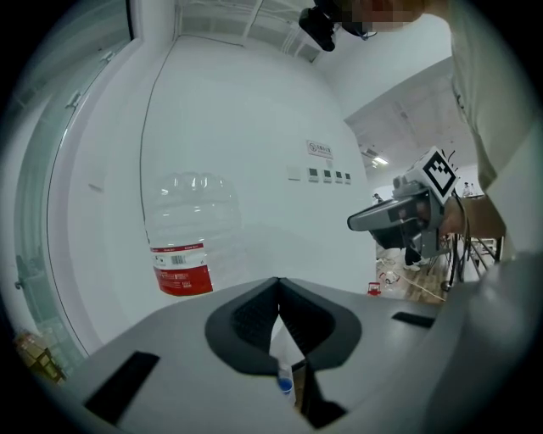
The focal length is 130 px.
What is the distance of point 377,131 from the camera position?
2.753 meters

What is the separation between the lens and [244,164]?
61.0 centimetres

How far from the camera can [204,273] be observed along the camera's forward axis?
21.4 cm

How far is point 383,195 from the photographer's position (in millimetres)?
4146

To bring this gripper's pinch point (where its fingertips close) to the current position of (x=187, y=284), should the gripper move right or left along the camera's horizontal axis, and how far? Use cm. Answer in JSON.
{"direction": "left", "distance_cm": 16.8}

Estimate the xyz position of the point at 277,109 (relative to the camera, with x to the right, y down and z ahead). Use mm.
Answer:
(28, -734, 728)

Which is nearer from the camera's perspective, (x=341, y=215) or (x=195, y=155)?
(x=195, y=155)

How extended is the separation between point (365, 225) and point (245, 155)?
0.632 metres

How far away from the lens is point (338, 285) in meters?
0.815

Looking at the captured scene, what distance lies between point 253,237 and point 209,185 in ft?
1.264

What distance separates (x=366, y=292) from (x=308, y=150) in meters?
1.378

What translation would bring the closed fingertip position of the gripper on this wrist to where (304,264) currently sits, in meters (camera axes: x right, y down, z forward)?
(0.172, 0.222, 0.592)

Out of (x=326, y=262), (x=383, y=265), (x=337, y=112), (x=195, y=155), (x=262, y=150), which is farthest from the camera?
(x=383, y=265)

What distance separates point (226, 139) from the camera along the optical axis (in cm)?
57.7

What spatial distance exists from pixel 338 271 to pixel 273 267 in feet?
1.709

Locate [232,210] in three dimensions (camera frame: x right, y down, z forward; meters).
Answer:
(-0.097, -0.014, 0.295)

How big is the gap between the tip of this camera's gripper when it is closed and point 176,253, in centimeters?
20.4

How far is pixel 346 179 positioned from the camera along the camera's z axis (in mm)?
949

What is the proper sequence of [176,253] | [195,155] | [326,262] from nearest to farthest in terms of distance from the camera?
1. [176,253]
2. [195,155]
3. [326,262]

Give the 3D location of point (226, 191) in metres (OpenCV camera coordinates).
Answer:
(-0.110, -0.058, 0.287)

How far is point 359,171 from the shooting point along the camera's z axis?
1.060 meters

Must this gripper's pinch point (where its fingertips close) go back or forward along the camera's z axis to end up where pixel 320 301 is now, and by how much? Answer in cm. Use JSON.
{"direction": "back", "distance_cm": 4.8}

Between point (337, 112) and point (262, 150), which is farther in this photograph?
point (337, 112)

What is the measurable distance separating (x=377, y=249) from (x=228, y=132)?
385.4 centimetres

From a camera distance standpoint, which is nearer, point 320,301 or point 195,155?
point 320,301

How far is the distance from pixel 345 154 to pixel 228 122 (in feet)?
3.222

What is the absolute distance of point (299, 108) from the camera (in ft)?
2.696
